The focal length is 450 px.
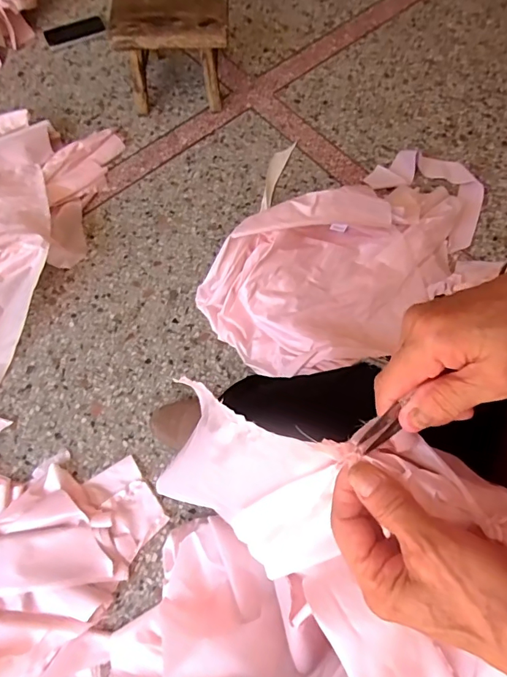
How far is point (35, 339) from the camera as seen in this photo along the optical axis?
2.875 feet

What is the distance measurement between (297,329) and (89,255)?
472 millimetres

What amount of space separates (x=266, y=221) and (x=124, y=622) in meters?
0.697

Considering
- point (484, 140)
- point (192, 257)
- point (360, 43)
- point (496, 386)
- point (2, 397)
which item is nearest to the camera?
point (496, 386)

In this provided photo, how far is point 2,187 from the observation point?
940 mm

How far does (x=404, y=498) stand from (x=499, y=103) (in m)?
1.205

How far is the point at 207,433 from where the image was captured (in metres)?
0.377

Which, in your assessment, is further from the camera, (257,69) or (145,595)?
(257,69)

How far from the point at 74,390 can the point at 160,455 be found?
205 millimetres

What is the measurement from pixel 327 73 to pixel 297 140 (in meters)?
0.239

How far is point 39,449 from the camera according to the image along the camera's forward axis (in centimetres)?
80.1

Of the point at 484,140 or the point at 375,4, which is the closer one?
the point at 484,140

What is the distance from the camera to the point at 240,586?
54.1 centimetres

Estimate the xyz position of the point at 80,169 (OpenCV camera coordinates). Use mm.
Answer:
(-384, -376, 1005)

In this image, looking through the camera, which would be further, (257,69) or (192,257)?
(257,69)

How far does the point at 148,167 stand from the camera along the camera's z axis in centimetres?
103.3

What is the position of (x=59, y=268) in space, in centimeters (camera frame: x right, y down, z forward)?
(-40.1, -14.5, 93.2)

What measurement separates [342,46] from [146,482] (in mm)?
1181

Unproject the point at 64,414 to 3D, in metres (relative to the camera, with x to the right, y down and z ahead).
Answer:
(-0.346, 0.139, 0.824)

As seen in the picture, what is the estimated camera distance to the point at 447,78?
1.149 metres

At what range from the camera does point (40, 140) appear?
1002mm

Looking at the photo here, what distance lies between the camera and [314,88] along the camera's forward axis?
44.65 inches

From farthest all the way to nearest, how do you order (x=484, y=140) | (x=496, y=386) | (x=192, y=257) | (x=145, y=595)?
(x=484, y=140)
(x=192, y=257)
(x=145, y=595)
(x=496, y=386)
